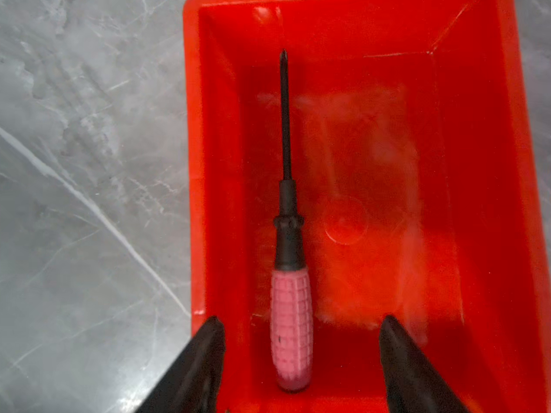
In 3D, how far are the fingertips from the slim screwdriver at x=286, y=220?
61 millimetres
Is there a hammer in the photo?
No, there's no hammer.
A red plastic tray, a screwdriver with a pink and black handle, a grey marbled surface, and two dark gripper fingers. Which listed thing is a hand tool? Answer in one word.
Screwdriver
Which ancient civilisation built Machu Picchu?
Machu Picchu was built by the Inca.
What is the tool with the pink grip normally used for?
It is normally used for turning screws to tighten or loosen them.
